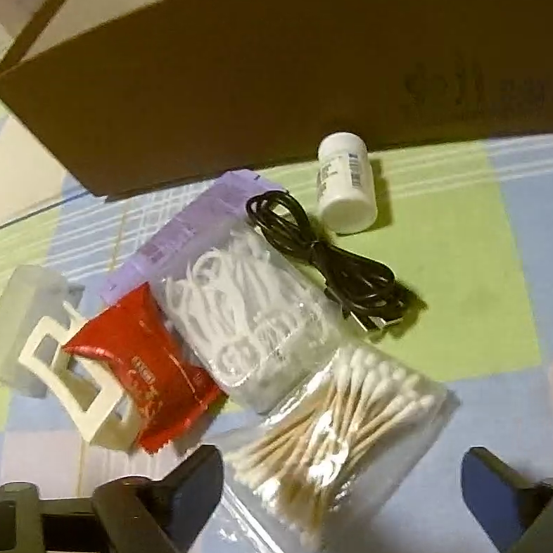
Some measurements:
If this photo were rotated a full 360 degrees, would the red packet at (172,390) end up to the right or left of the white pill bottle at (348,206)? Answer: Left
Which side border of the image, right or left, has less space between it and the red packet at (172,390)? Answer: Left
